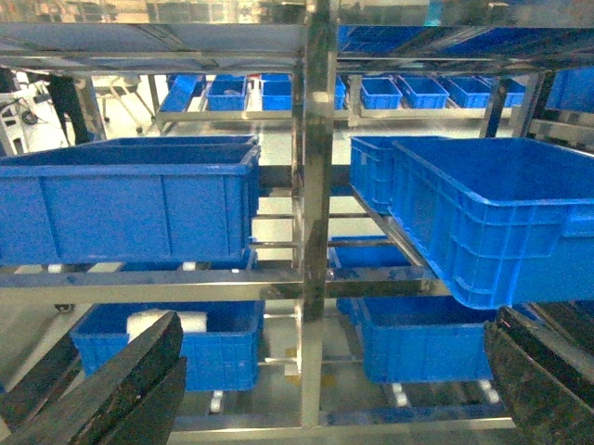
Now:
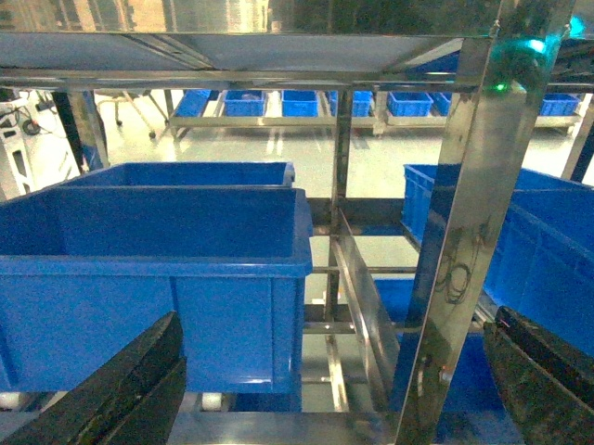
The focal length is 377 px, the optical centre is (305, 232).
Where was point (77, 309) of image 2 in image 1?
[101, 200]
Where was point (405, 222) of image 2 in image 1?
[352, 184]
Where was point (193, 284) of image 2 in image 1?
[175, 181]
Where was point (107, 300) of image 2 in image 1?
[120, 194]
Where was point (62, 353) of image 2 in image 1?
[90, 234]
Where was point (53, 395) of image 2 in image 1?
[83, 266]
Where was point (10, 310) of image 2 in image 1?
[58, 202]
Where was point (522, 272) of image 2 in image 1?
[404, 189]
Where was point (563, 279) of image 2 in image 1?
[419, 184]
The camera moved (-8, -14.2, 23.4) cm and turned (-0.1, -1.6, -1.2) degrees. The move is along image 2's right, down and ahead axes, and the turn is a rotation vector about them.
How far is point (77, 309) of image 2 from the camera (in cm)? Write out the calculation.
Same point in image 1: (101, 200)
Lens distortion: small
With the camera's turn undone = (101, 200) rotated by (0.1, 1.6, 1.2) degrees = (115, 196)
Disparity in y = 196 - 309 = -113 px
Pixels from centre = 196 - 232 = -36 px
Depth = (focal length * move down - pixels from centre * move ahead) / disparity = (377 * (-14.2) - (-36) * 23.4) / (-113) = (-5353.4 - (-842.4)) / (-113) = -4511 / (-113) = 39.9 cm
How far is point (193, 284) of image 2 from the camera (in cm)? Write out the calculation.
Same point in image 1: (175, 181)
Lens distortion: small
With the camera's turn undone = (175, 181) rotated by (0.1, 1.6, 1.2) degrees = (188, 178)
Disparity in y = 178 - 284 = -106 px
Pixels from centre = 178 - 232 = -54 px
Depth = (focal length * move down - pixels from centre * move ahead) / disparity = (377 * (-14.2) - (-54) * 23.4) / (-106) = (-5353.4 - (-1263.6)) / (-106) = -4089.8 / (-106) = 38.6 cm
